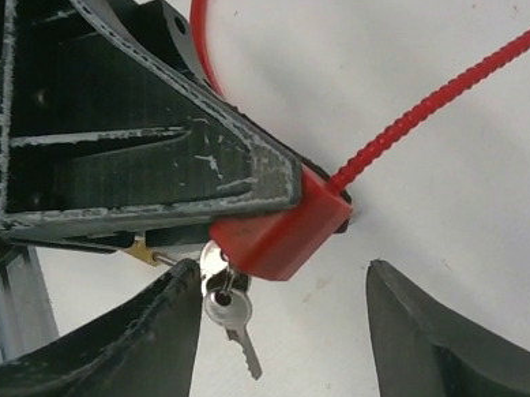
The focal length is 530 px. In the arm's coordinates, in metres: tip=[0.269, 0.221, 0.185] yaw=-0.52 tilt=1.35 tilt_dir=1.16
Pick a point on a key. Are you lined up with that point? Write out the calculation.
Key: at (230, 317)
Going straight down, the gripper lands at: (284, 271)
Offset right in the picture ≈ -0.017 m
Offset up in the picture ≈ -0.011 m
Picture right, in the arm's axes = (cos(yaw), sin(yaw)) = (cos(-0.52), sin(-0.52)) = (0.868, -0.497)
Picture up, in the arm's axes = (-sin(yaw), cos(yaw)) = (0.497, 0.868)
Move = offset right · picture right + offset up · picture up = -0.017 · (0.868, -0.497) + (-0.011) · (0.497, 0.868) = (-0.020, -0.001) m
Target = tip + move = (0.269, 0.221) + (-0.020, -0.001) = (0.249, 0.220) m
Distance to move = √((-0.020)² + (-0.001)²) = 0.02002 m
Lined up (within 0.02 m)? 0.02002 ≥ 0.02, so no
